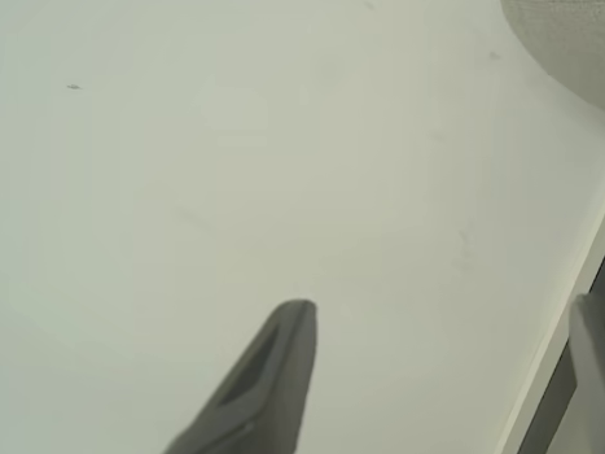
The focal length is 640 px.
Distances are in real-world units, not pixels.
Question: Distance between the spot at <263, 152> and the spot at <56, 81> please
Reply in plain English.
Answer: ~172 mm

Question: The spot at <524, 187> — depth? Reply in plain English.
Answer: About 649 mm.

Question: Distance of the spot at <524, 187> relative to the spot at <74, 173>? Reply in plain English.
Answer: My estimate is 422 mm.

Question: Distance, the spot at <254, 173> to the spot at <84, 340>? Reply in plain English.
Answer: Roughly 231 mm.

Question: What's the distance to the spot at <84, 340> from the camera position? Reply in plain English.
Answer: Roughly 670 mm.

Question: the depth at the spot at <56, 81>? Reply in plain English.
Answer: Its depth is about 606 mm.

